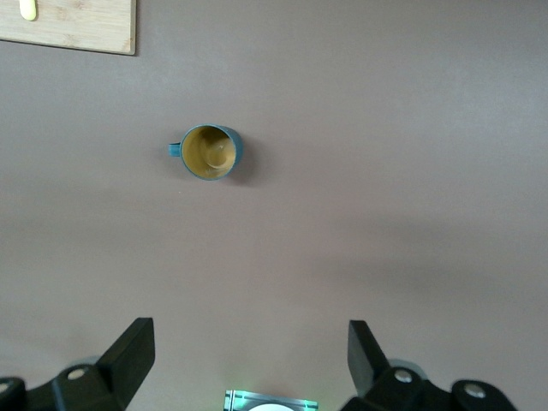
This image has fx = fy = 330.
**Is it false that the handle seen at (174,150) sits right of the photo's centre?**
yes

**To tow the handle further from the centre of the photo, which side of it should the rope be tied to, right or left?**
left

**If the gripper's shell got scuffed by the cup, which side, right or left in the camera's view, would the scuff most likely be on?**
left

